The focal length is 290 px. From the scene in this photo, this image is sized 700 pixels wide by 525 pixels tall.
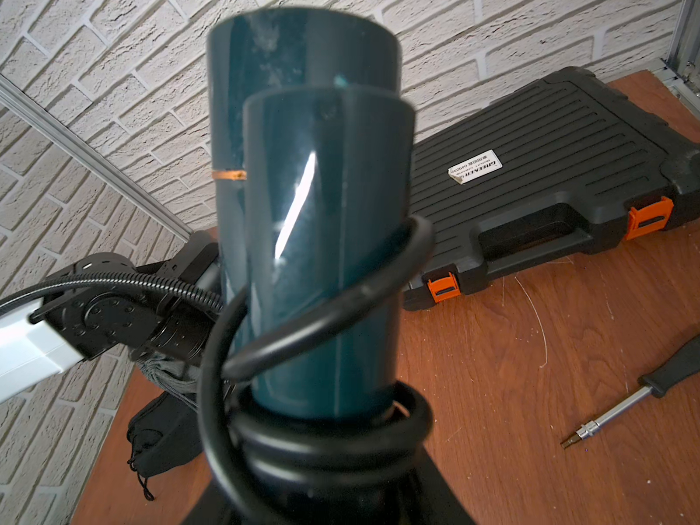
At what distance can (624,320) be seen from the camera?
0.351 meters

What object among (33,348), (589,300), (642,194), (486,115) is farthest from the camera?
(486,115)

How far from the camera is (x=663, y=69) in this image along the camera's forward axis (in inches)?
20.03

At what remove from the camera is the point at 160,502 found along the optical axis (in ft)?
1.550

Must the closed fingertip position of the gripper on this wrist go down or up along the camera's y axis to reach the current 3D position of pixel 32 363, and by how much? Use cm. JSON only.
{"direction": "down", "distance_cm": 2.4}

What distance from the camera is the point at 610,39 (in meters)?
0.505

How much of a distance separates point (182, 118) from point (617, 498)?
2.893 feet

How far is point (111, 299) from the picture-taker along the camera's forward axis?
234 mm

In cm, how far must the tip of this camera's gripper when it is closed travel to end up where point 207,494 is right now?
4.5

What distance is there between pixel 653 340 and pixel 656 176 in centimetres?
15.9

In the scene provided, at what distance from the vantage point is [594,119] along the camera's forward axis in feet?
1.291

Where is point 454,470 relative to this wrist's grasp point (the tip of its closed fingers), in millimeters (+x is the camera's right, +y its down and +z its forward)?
(124, 171, 253)

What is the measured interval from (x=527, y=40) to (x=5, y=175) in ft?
3.558

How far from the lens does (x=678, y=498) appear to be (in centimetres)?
27.9

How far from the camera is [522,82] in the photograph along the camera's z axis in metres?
0.556

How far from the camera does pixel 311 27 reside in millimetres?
53

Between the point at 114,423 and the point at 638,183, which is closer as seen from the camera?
the point at 638,183

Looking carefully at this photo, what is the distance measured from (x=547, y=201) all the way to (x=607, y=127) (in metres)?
0.113

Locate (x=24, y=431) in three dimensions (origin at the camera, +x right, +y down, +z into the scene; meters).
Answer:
(-0.675, 0.326, 0.562)

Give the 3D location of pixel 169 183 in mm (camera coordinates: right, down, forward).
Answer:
(-510, -208, 788)

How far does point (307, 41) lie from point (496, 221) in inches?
15.34

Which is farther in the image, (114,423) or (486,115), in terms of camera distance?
(114,423)

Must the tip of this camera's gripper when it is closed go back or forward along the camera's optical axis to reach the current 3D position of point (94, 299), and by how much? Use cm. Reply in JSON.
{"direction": "forward", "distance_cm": 13.3}

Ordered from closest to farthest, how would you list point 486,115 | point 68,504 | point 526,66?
point 486,115 < point 526,66 < point 68,504

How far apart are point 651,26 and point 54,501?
53.67 inches

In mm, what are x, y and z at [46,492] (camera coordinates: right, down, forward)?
(-636, 449, 573)

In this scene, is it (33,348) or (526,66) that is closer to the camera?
(33,348)
